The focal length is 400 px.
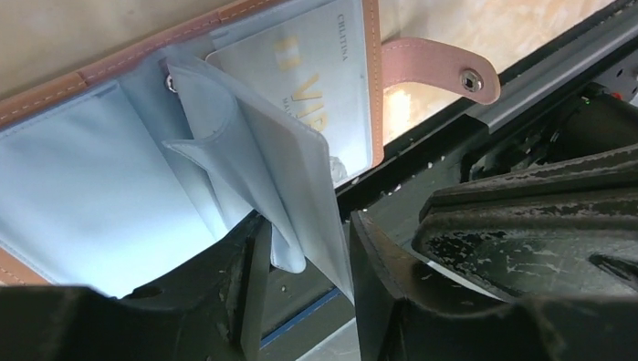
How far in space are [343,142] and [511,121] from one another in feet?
0.475

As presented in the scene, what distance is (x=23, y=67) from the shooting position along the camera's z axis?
0.100m

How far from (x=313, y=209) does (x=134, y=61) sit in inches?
2.70

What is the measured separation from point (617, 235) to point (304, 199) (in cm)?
7.1

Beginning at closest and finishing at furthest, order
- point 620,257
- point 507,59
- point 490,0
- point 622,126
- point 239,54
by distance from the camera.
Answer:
point 620,257 → point 239,54 → point 490,0 → point 507,59 → point 622,126

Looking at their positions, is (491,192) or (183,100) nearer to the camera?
(491,192)

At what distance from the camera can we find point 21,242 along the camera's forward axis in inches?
5.06

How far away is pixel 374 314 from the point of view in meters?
0.088

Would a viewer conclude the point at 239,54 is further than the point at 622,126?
No

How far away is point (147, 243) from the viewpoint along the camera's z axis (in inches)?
5.92

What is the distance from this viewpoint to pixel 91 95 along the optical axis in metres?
0.111

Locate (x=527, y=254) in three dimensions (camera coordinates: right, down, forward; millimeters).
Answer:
(41, 15, 79)

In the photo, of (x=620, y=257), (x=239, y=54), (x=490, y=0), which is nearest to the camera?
(x=620, y=257)

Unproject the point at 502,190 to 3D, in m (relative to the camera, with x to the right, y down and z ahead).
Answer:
(0.039, 0.002, 0.085)

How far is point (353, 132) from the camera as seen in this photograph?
0.180 m

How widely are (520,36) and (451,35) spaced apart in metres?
0.059

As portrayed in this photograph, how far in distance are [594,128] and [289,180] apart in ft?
0.808

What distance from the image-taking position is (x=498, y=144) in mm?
264

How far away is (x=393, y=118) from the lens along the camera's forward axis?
0.199 m

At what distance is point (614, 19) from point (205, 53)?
0.287m

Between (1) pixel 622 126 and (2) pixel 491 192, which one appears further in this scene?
(1) pixel 622 126

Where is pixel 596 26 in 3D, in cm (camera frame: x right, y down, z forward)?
(18.5, -10.2, 26.2)

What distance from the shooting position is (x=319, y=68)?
0.493 ft
